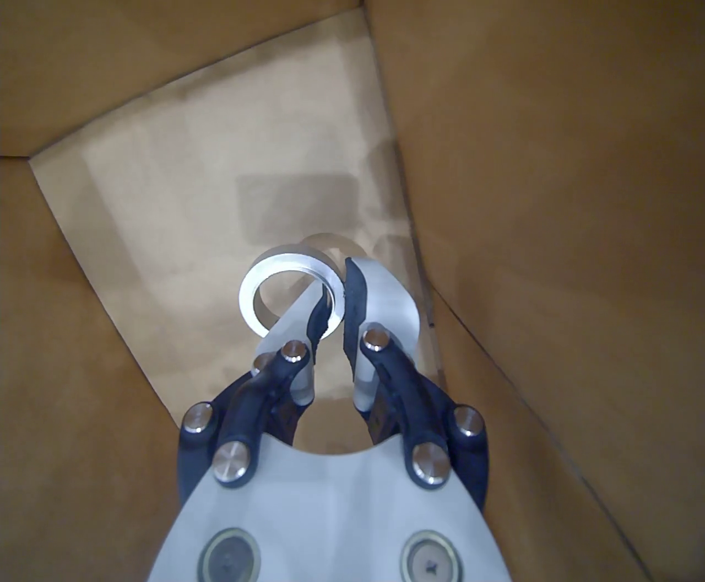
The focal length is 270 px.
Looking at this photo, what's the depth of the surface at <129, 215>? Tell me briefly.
I'd estimate 15.7 centimeters.

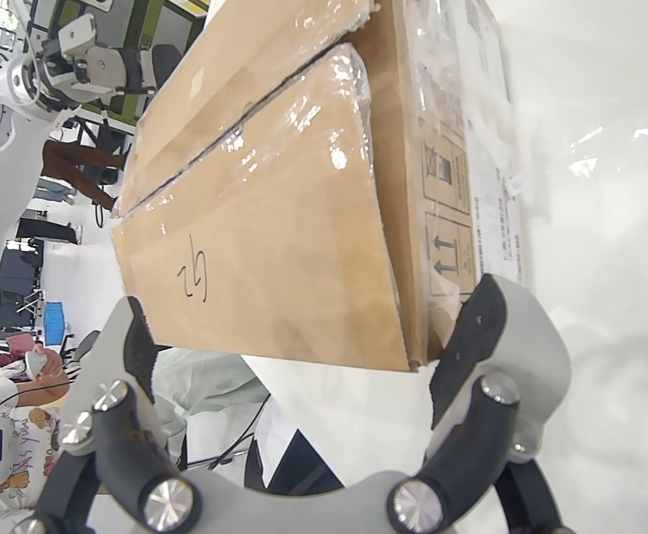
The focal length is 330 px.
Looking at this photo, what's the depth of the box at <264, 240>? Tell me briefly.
I'd estimate 15.6 centimeters.

